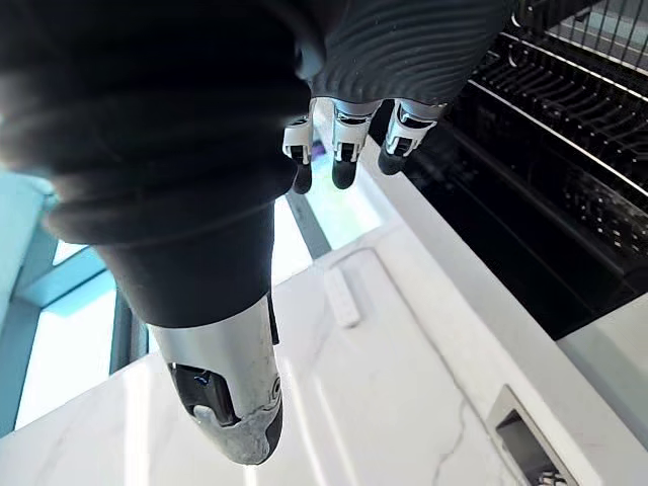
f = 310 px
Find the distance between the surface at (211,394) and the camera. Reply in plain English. Depth: 7.3 centimeters.
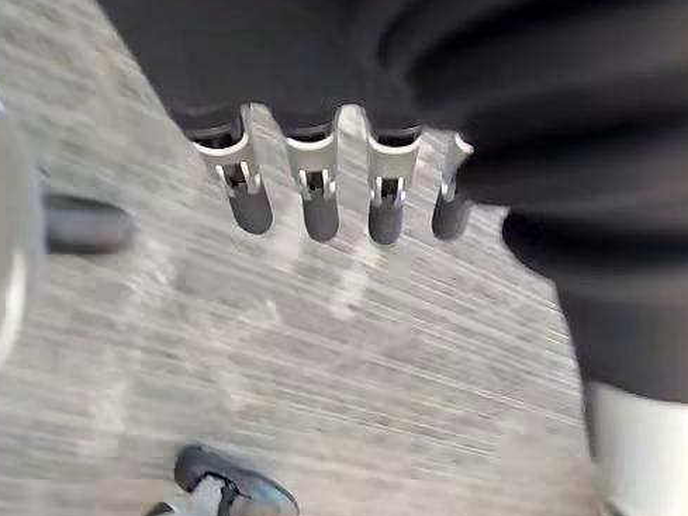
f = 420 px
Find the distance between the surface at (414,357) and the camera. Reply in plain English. Depth: 75.2 centimeters.
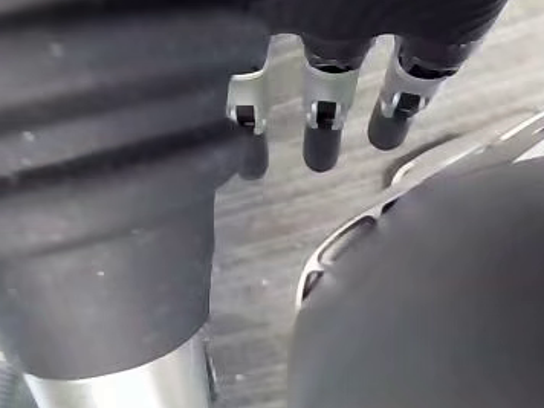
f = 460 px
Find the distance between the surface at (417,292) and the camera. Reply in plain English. Depth: 7.6 centimeters.
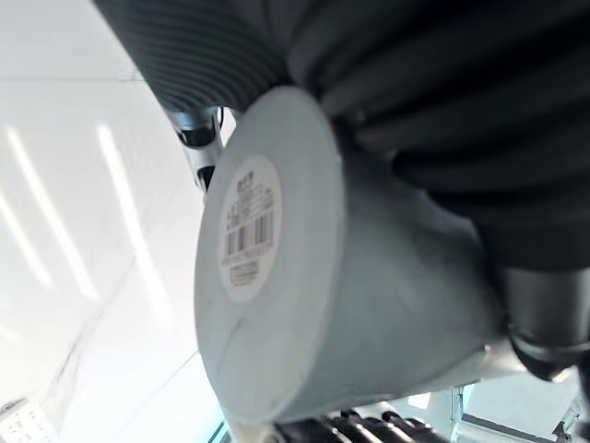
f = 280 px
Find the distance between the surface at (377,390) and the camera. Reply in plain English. Depth: 6.8 centimeters.
